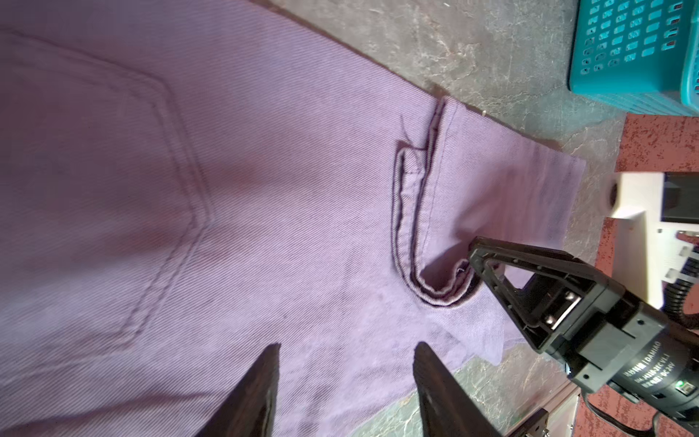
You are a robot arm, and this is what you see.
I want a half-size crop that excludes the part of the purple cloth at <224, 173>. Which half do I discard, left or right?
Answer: left
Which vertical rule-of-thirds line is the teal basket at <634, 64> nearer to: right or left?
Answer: right
